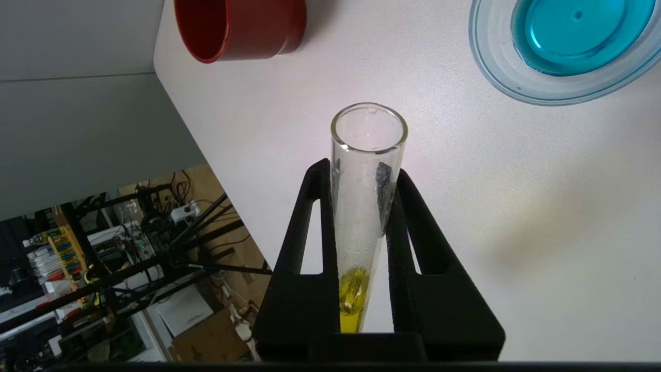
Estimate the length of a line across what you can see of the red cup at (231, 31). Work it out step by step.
Real size: about 11.1 cm
Edges: (179, 31), (303, 31)
Size in pixels = 303 - 179 = 124 px
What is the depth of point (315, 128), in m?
0.348
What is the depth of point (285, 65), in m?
0.351
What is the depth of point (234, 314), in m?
2.258
